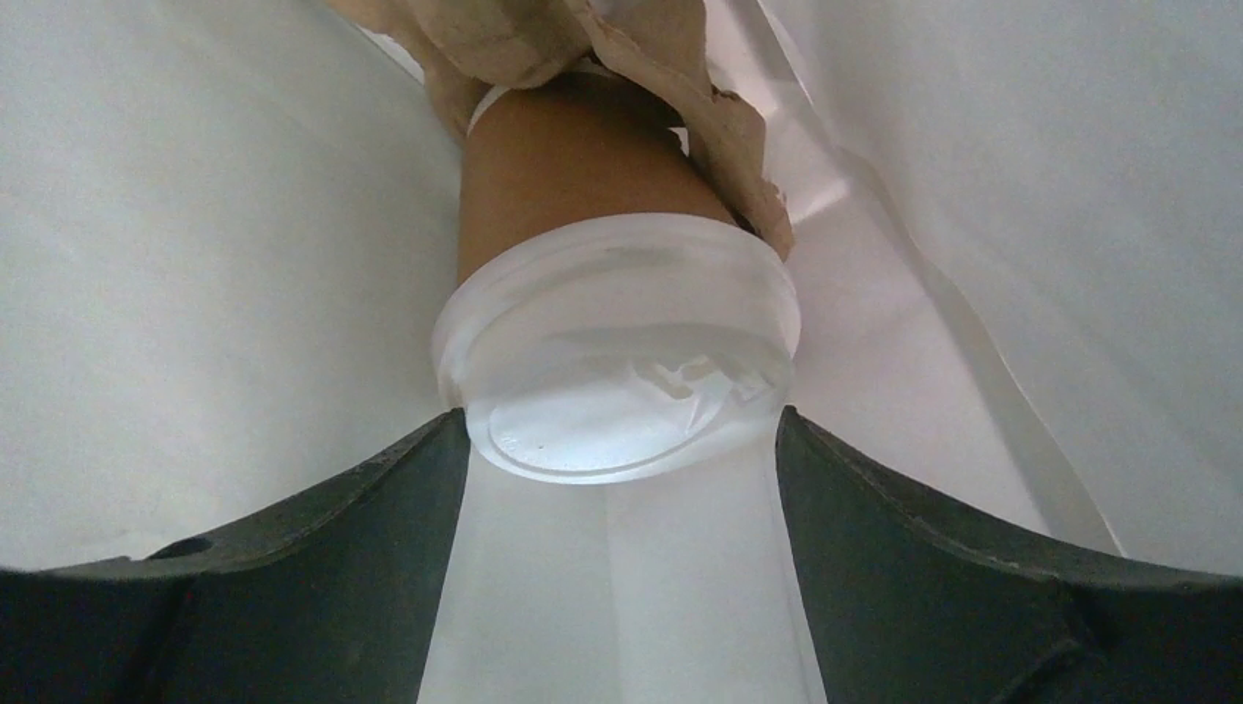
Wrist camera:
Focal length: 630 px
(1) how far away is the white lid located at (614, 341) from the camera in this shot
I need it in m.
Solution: In this image, the depth of the white lid located at (614, 341) is roughly 0.128 metres.
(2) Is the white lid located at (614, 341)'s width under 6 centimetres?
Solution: No
